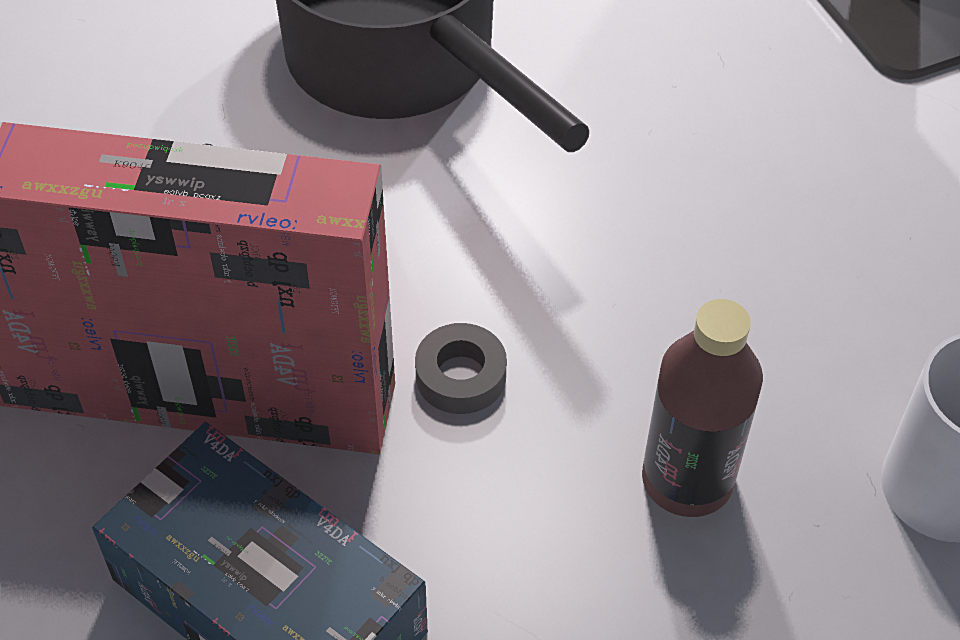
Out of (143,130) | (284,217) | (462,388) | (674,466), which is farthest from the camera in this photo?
(143,130)

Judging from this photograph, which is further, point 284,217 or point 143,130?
point 143,130

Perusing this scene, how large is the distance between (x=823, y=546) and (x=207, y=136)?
1.788ft

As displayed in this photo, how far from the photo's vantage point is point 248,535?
87.7cm

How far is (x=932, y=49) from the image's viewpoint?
1.20 meters

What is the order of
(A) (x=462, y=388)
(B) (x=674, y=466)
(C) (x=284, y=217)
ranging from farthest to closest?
1. (A) (x=462, y=388)
2. (B) (x=674, y=466)
3. (C) (x=284, y=217)

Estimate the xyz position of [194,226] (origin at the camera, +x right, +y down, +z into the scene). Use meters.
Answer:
(-0.154, -0.051, 0.825)

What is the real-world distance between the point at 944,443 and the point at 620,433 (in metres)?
0.21

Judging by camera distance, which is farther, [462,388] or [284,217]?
[462,388]

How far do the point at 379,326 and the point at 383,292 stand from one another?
0.02 metres

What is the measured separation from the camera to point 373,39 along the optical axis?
1.10 metres

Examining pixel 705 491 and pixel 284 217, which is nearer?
pixel 284 217

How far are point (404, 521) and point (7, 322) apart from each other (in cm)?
27.2

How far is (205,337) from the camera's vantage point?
909 millimetres

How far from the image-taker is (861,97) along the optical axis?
1186mm

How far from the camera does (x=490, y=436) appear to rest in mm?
997

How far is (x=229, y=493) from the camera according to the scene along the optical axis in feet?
2.93

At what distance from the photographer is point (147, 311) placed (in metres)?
0.90

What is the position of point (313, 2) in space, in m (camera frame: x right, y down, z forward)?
(-0.135, -0.258, 1.240)

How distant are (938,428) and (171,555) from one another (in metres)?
0.45

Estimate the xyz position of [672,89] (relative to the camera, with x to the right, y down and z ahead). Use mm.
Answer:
(150, -180, 1189)

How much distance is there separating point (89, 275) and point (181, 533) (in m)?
0.16

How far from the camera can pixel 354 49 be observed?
3.644 ft
